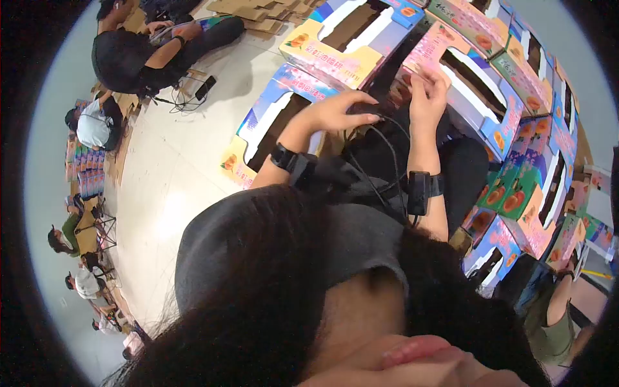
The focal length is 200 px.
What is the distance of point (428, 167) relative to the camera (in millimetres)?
297

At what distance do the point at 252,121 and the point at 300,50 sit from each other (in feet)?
0.834

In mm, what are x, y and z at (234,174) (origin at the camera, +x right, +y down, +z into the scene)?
(-281, -53, 562)

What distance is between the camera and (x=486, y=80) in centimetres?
35.2

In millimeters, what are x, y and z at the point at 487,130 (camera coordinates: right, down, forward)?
(440, -166, 380)

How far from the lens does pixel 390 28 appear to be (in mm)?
379

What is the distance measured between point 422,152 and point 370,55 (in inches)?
11.74

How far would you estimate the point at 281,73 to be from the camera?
51.0 centimetres

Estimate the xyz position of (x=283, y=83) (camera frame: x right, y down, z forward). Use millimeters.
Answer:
(-123, -321, 513)

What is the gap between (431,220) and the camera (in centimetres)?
30.5

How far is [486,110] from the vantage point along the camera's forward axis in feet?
1.234

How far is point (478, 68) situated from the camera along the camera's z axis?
0.353m

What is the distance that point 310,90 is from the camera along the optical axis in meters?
0.511

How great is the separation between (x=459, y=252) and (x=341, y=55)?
599mm

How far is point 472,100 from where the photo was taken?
37.5cm
